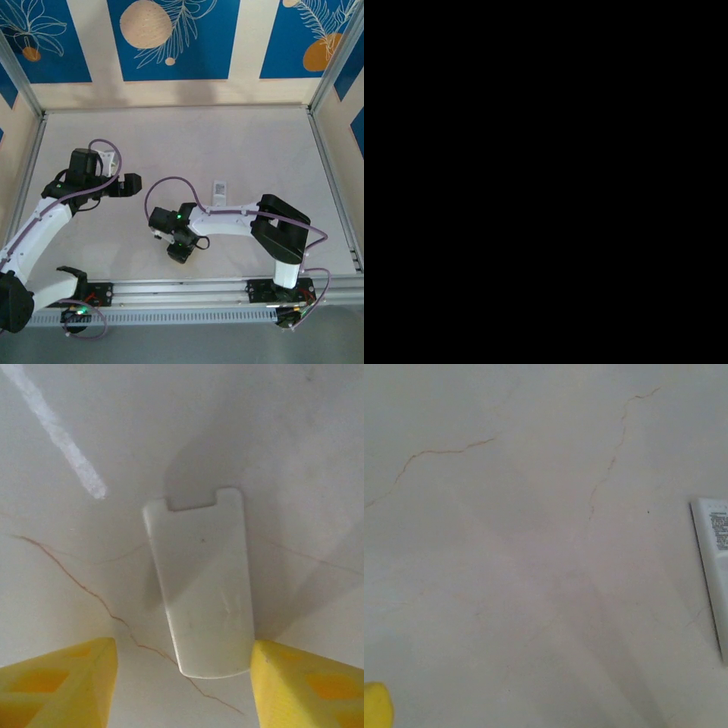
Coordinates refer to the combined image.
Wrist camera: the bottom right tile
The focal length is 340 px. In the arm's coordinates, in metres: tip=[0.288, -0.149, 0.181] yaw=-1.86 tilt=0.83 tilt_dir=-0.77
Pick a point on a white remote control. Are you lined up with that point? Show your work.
White remote control: at (725, 566)
Spot straight below the gripper: (455, 678)
Gap right in the picture ≈ 0.264 m
Gap up in the picture ≈ 0.105 m
Picture right, in the arm's axes = (cos(yaw), sin(yaw)) = (cos(-1.86), sin(-1.86)) = (-0.285, -0.958)
Picture up, in the arm's axes = (-sin(yaw), cos(yaw)) = (0.958, -0.285)
Move = gap right × picture right + gap up × picture up = 0.264 × (-0.285, -0.958) + 0.105 × (0.958, -0.285) = (0.025, -0.283) m
New position = tip + move = (0.288, -0.149) + (0.025, -0.283) = (0.313, -0.432) m
Distance to move = √(0.025² + (-0.283)²) = 0.284 m
Lined up (within 0.02 m)? 0.284 ≥ 0.02, so no
